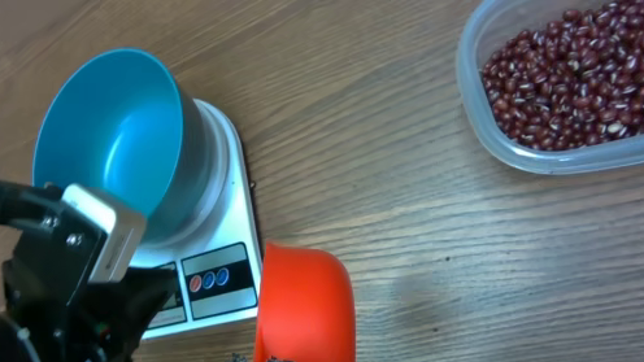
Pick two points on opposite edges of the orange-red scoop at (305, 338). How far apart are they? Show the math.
Actual size ≈ 2.9 cm
Endpoints: (256, 334), (354, 343)
Size in the image = √((354 - 256)² + (343 - 334)²) = 98 px
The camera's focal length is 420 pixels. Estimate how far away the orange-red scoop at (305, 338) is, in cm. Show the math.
Distance from the camera = focal length · actual size / size in the image = 420 · 2.9 / 98 = 12.4 cm
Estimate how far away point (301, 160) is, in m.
0.368
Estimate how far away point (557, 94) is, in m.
0.243
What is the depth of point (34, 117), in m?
0.564
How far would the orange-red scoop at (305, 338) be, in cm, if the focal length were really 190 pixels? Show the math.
Distance from the camera = focal length · actual size / size in the image = 190 · 2.9 / 98 = 5.6 cm
